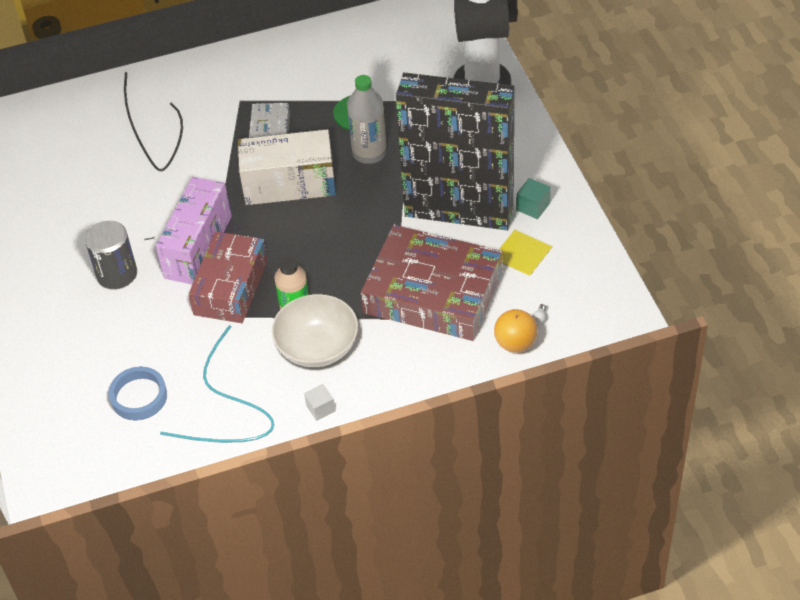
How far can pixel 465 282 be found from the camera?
266.6 cm

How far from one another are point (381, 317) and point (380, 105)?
16.24 inches

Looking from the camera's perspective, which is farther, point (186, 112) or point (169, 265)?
point (186, 112)

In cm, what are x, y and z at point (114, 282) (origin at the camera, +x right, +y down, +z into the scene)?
(-50.4, -3.1, 275.4)

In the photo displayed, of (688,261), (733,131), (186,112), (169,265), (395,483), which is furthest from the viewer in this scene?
(733,131)

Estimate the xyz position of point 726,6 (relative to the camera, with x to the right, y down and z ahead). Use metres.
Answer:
(0.898, -0.807, 4.288)

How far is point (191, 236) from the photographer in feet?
8.929

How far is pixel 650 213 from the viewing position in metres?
3.826

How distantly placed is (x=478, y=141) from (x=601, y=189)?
1.285m

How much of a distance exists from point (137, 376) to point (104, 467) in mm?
180

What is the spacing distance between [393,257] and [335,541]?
49.7 centimetres

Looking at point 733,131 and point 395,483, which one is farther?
point 733,131

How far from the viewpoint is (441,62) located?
3104mm

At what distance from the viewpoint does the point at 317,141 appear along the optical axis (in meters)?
2.852

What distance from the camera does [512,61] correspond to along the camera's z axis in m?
3.095

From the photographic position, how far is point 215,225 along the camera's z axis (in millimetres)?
2797

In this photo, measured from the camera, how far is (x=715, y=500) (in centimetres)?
330.8
